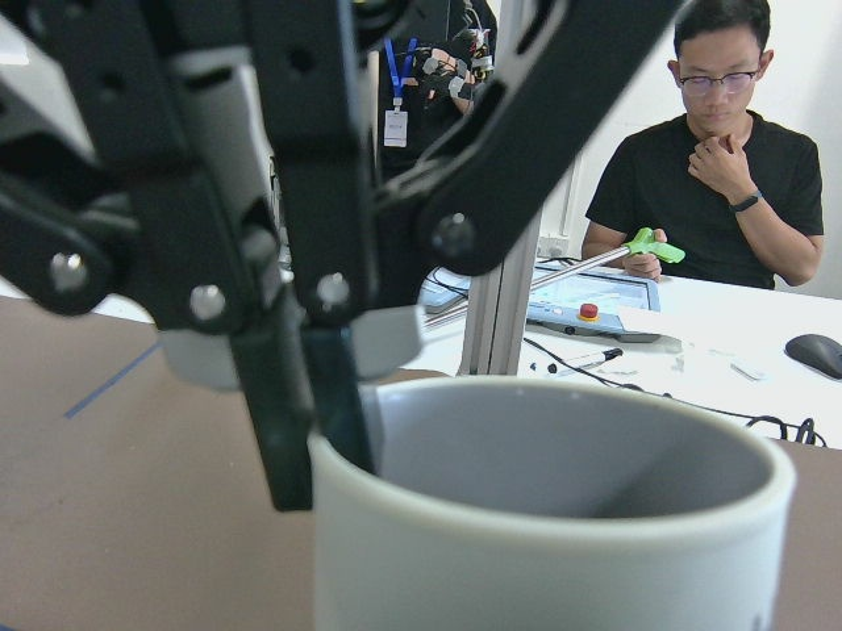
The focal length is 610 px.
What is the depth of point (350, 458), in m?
0.115
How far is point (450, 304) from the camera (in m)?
1.057
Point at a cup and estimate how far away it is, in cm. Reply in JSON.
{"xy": [524, 505], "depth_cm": 15.3}
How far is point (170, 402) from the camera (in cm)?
63.2
